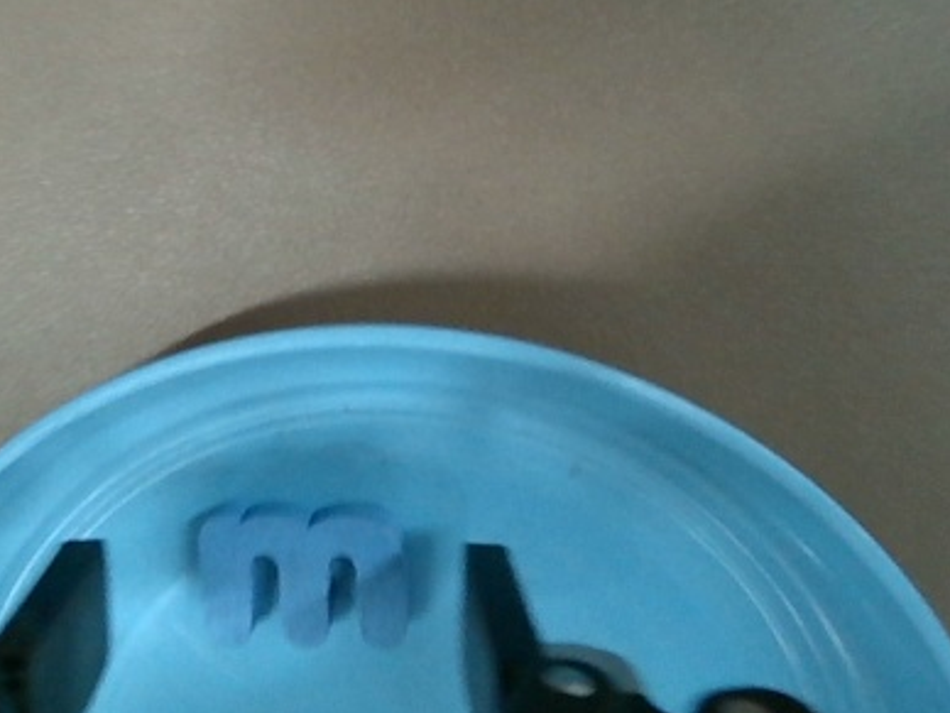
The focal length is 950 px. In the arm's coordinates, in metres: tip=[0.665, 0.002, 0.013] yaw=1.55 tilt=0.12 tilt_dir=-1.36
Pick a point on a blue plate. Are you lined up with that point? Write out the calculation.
Blue plate: pixel (672, 547)
Going straight down, the gripper lands at: (287, 606)
Gap right in the picture ≈ 0.068 m
Gap up in the picture ≈ 0.011 m
Picture right, in the arm's axes = (cos(yaw), sin(yaw)) = (cos(1.55), sin(1.55)) = (0.021, 1.000)
Picture up, in the arm's axes = (-sin(yaw), cos(yaw)) = (-1.000, 0.021)
Move = gap right · picture right + gap up · picture up = 0.068 · (0.021, 1.000) + 0.011 · (-1.000, 0.021) = (-0.010, 0.068) m
New position = tip + move = (0.665, 0.002) + (-0.010, 0.068) = (0.655, 0.070) m
Distance to move = √((-0.010)² + 0.068²) = 0.069 m
Lined up (within 0.02 m)? 0.069 ≥ 0.02, so no
